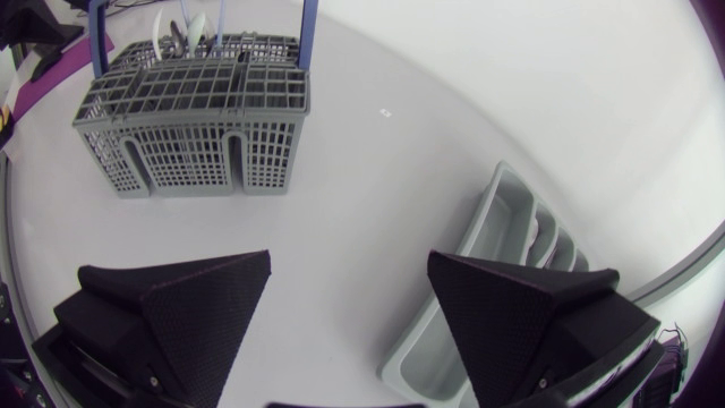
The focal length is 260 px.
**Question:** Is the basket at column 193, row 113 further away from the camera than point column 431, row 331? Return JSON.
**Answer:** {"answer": false}

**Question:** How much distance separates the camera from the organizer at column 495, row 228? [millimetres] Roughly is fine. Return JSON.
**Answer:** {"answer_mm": 354}

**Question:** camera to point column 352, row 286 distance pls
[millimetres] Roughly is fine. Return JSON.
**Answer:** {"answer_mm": 245}

